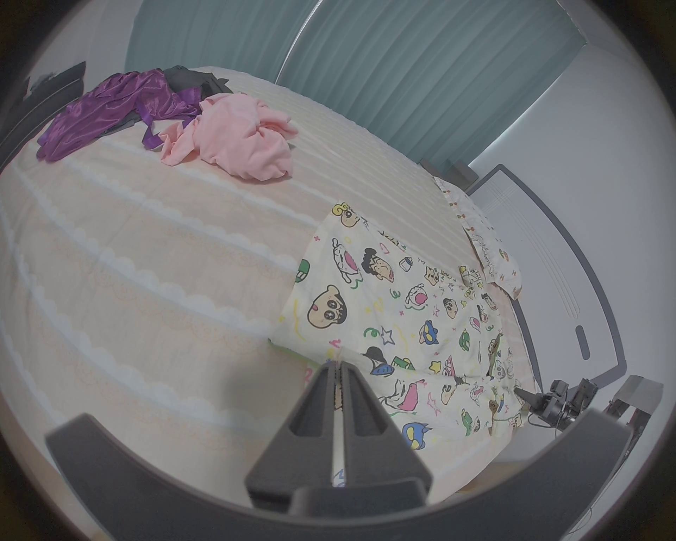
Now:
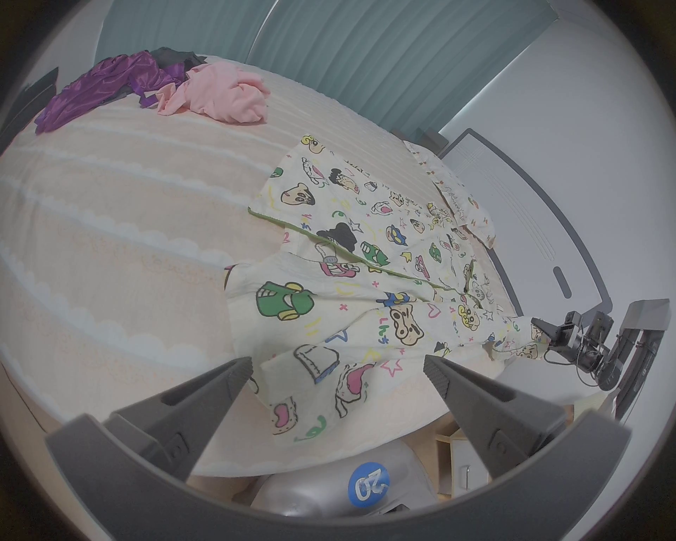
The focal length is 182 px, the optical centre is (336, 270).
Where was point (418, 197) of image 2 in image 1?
[451, 257]
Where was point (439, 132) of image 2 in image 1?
[469, 165]
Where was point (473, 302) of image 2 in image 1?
[494, 384]
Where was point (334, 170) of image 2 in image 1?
[367, 251]
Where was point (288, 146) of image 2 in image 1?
[316, 218]
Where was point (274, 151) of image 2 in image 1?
[299, 231]
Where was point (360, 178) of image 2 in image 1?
[395, 255]
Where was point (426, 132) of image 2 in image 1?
[455, 164]
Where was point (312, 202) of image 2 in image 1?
[343, 316]
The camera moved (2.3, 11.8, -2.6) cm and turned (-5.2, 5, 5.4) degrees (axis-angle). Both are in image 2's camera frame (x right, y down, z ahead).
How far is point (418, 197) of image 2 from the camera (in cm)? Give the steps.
Match in image 1: (451, 257)
Lens distortion: too large to triangulate
Estimated depth: about 50.5 cm
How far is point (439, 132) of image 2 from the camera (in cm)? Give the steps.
Match in image 1: (469, 165)
Lens distortion: too large to triangulate
Estimated depth: about 125.9 cm
